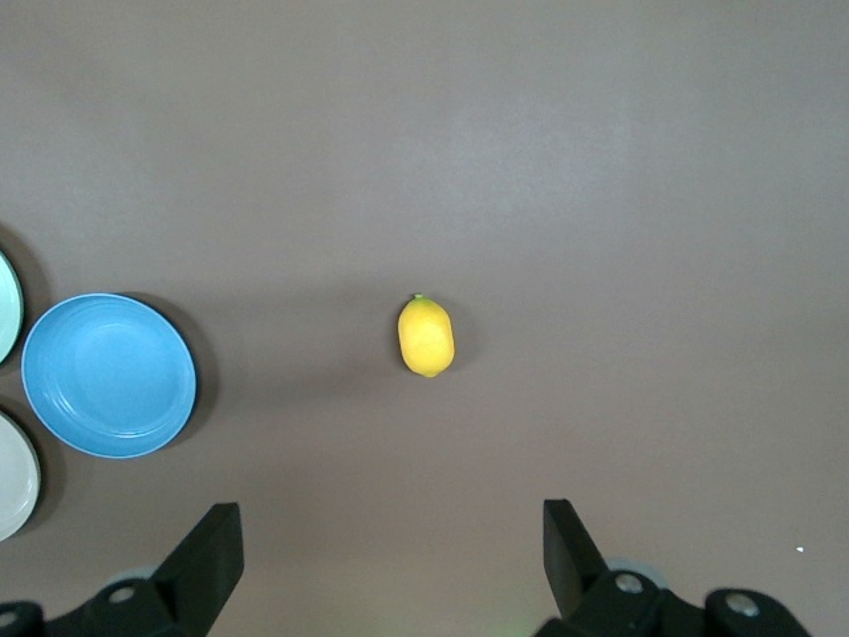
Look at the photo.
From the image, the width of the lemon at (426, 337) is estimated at 2.3 in.
